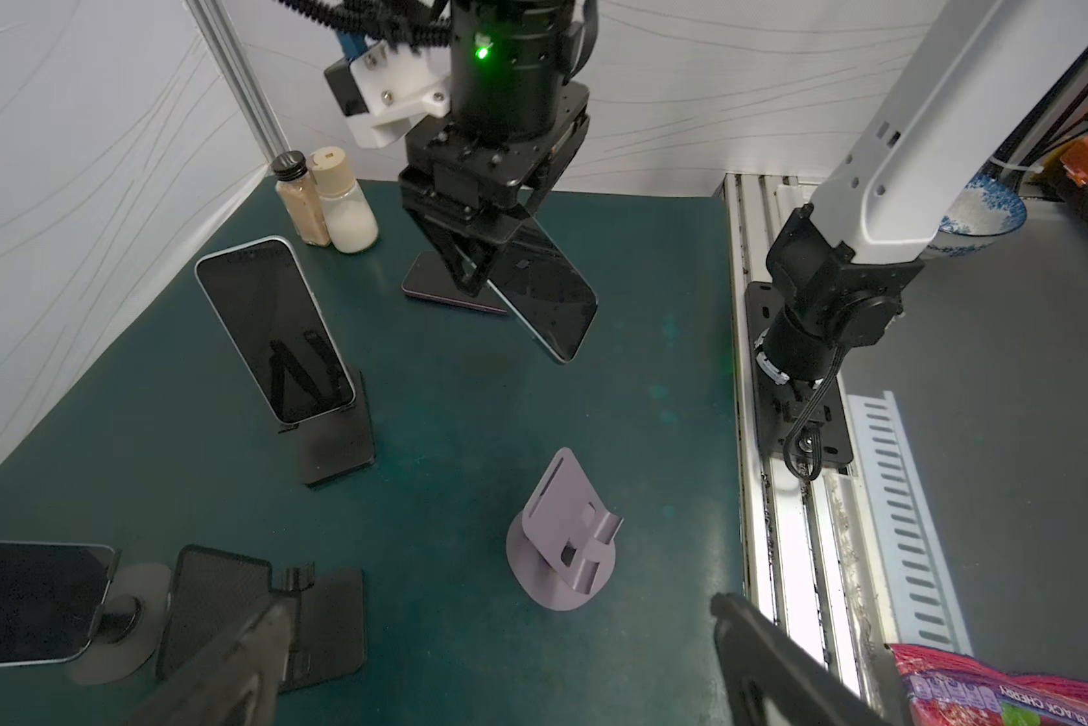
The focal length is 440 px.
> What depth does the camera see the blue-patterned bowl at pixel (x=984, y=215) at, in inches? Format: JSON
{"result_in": 18.0}
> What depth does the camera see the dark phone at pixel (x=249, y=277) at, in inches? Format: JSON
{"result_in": 13.0}
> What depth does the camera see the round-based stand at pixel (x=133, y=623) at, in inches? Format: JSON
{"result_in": 13.7}
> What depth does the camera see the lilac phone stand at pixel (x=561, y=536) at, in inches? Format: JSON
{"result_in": 11.1}
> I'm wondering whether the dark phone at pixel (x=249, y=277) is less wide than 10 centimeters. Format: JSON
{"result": true}
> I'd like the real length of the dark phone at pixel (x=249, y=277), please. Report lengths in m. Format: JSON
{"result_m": 0.144}
